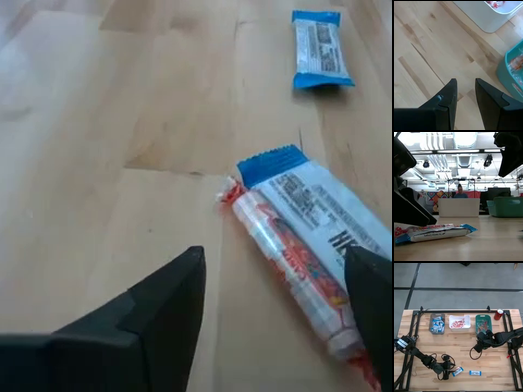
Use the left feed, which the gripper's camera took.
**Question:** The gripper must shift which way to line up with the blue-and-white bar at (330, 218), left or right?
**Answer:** right

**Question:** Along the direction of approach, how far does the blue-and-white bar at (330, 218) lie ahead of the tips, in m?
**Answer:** 0.021 m

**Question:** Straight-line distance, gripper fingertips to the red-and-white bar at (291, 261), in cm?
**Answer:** 0.8 cm

